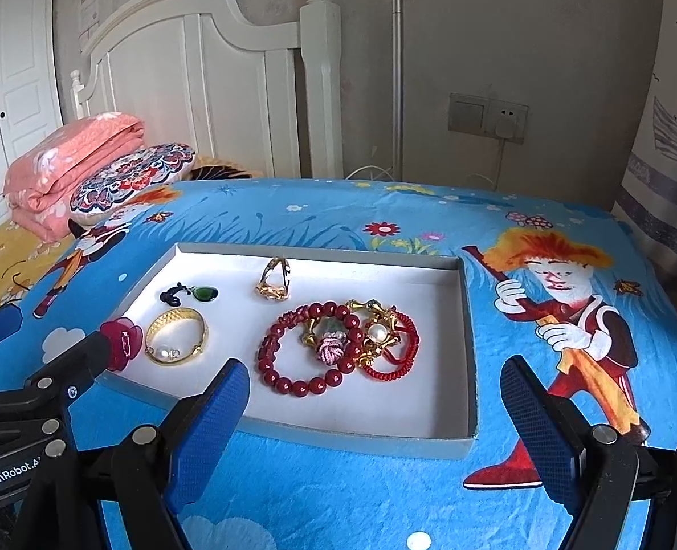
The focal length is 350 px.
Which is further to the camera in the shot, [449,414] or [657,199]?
[657,199]

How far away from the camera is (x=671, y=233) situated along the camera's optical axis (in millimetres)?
319

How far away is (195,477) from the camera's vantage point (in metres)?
0.07

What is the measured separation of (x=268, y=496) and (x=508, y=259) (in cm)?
31.5

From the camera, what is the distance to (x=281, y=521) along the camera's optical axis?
16.4cm

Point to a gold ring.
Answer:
(274, 279)

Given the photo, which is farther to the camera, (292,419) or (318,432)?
(292,419)

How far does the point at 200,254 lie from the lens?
0.35 meters

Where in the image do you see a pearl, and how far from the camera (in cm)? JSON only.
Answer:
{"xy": [176, 334], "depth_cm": 28.7}

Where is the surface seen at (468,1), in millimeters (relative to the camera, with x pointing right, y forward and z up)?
(255, 539, 581)

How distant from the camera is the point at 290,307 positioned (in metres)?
0.30

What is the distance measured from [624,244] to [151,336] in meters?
0.56

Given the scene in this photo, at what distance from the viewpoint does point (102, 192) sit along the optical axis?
697 mm

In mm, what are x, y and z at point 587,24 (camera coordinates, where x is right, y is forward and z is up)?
(489, 440, 516)

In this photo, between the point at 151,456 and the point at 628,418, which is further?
the point at 628,418

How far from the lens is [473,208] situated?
43.5cm

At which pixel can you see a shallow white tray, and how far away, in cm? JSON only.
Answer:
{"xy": [463, 328], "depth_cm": 25.0}

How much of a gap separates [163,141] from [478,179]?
107.9 centimetres

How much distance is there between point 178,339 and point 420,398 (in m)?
0.21

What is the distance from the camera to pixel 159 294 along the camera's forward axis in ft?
1.05
